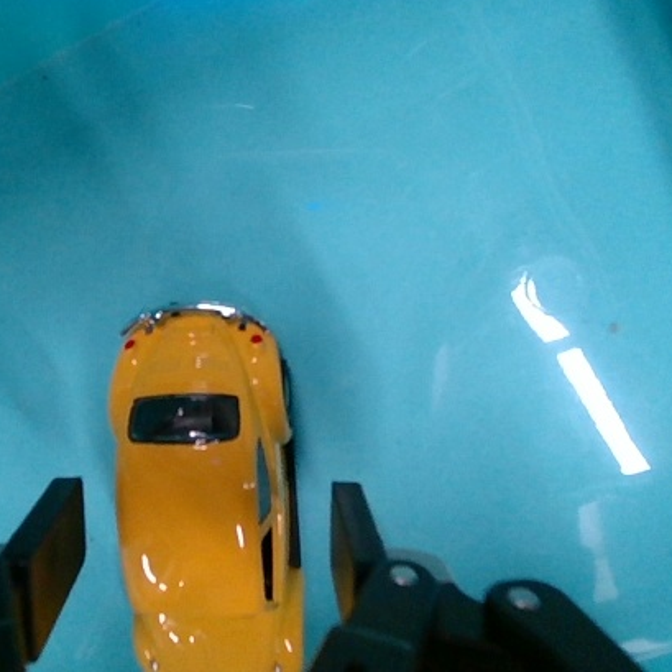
Ignoring left-right and up-down, how far ahead of the fingers along the approach axis is the turquoise bin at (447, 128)?
approx. 8 mm
Aligning with the turquoise bin. Lateral correction? Vertical correction?
60 mm right, then 98 mm up
Distance from the end of the fingers to the yellow beetle car, please.
approx. 39 mm
